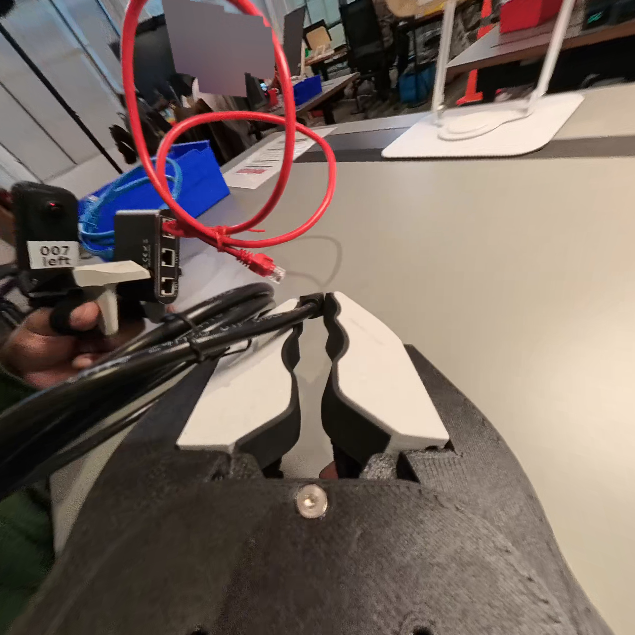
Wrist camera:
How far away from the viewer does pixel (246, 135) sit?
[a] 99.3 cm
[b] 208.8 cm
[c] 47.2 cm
b
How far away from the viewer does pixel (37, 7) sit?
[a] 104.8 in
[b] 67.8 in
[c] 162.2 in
c
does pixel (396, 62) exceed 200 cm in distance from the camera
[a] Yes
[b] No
a
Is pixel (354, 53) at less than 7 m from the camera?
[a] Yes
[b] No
a
